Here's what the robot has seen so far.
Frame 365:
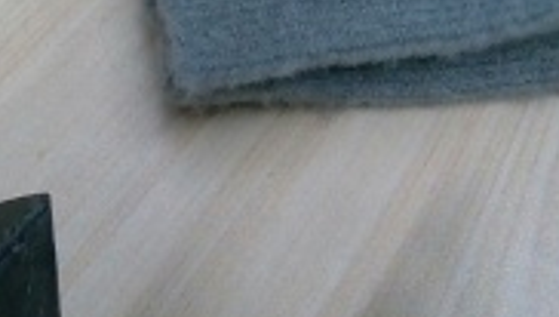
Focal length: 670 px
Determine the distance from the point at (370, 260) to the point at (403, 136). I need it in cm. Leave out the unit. 3.0
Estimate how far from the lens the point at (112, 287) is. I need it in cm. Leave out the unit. 12.3
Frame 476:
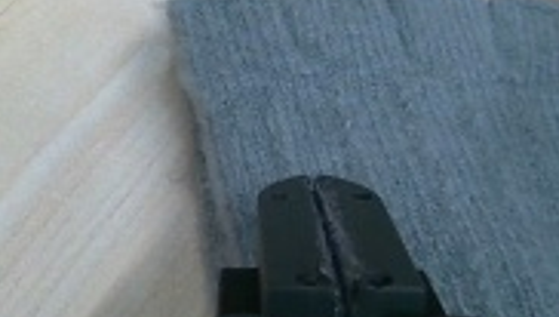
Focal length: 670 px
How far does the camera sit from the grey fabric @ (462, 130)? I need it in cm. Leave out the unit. 13.8
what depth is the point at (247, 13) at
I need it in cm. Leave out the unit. 14.6
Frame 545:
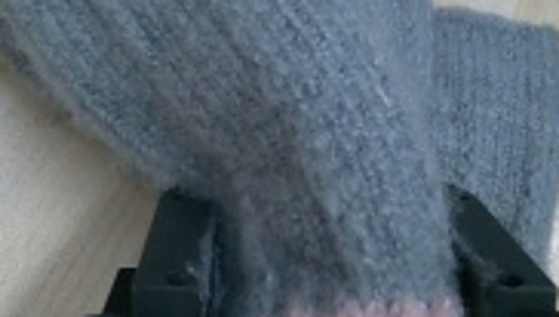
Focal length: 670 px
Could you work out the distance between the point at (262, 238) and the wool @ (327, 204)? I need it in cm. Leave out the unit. 1.0
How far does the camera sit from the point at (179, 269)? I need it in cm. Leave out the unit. 7.6
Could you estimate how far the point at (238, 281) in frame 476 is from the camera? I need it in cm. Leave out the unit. 8.9
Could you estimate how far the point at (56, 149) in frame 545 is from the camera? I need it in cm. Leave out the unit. 11.4
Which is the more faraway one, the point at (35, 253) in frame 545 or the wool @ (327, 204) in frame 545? point at (35, 253) in frame 545
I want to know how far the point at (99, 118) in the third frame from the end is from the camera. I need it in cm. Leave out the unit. 13.9
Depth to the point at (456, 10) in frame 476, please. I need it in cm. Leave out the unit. 15.8
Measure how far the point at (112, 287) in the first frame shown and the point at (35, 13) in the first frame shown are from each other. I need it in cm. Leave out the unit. 6.7
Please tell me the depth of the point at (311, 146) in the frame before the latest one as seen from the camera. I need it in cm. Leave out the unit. 12.8
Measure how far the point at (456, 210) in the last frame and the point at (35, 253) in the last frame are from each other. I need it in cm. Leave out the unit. 6.6
